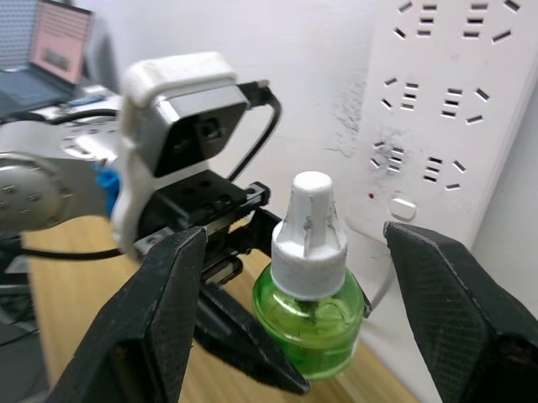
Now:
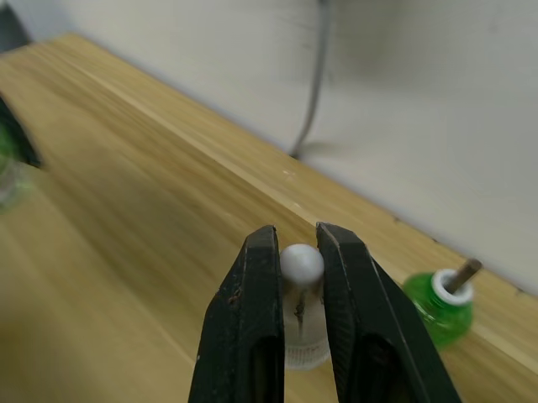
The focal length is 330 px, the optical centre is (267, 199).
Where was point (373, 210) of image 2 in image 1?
[397, 378]
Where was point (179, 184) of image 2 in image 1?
hidden
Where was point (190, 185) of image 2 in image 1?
hidden
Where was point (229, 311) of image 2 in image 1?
on the gripper
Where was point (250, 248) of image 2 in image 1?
on the gripper
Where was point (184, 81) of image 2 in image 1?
hidden
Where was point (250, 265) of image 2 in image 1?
on the gripper
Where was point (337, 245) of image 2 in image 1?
on the gripper
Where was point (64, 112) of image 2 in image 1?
hidden
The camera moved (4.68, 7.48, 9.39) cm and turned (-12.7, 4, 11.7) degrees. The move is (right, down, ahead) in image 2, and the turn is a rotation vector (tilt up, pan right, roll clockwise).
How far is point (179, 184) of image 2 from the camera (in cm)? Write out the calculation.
In image 1: hidden, so can't triangulate
Depth ~ 32.3 cm
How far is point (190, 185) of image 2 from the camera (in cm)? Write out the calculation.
In image 1: hidden, so can't triangulate
Depth ~ 32.2 cm
